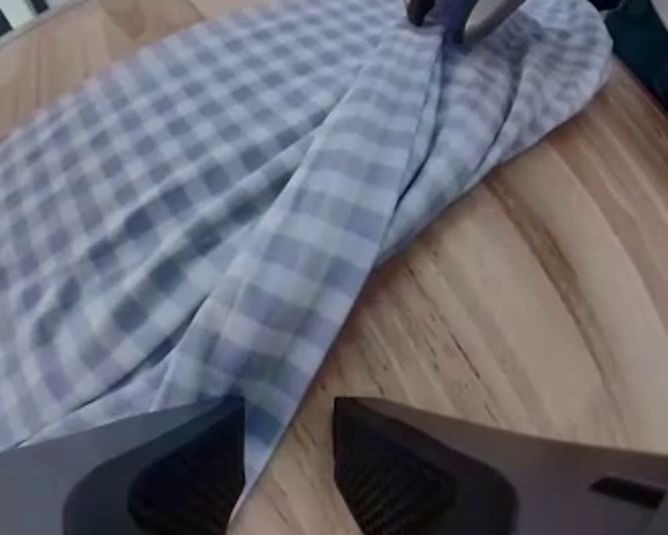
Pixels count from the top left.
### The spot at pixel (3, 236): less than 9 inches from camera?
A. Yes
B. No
A

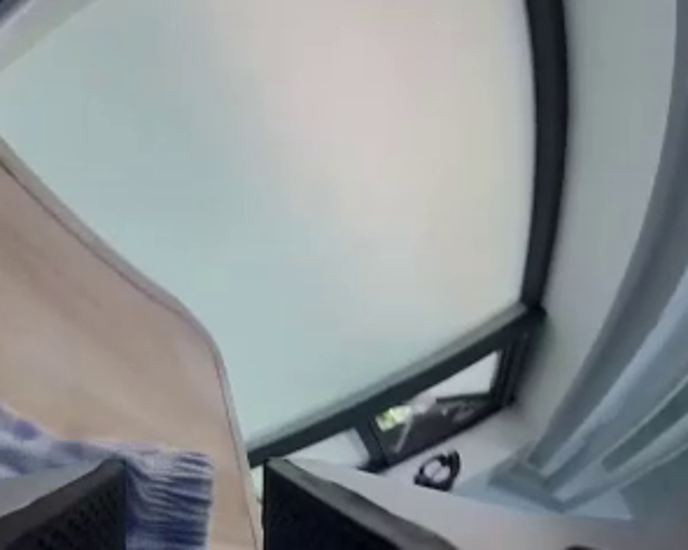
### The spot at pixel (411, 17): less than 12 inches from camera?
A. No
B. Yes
A

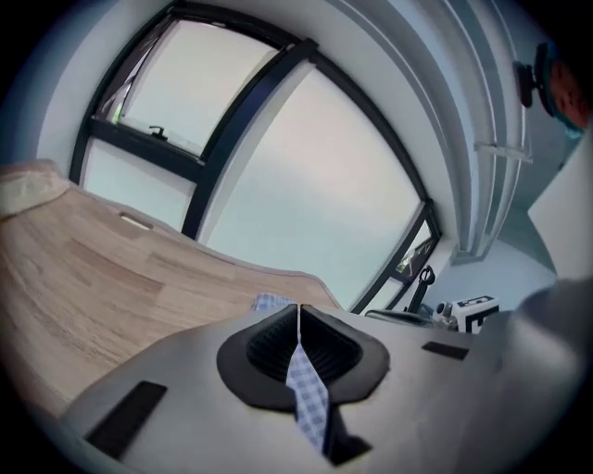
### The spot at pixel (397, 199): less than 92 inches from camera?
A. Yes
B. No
A

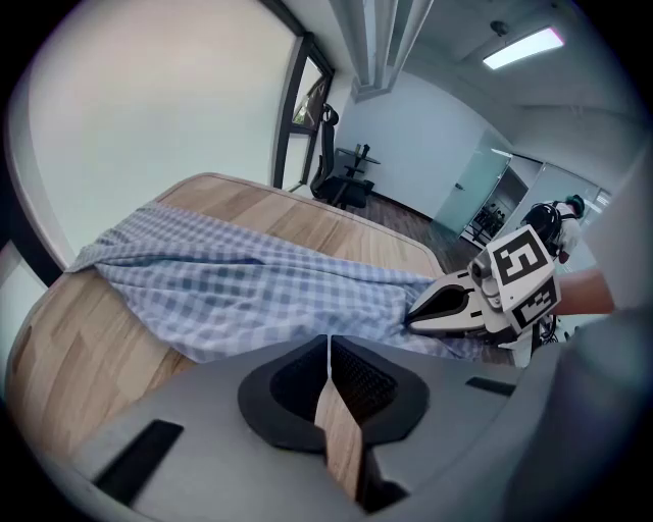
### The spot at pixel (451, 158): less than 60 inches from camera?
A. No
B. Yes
A

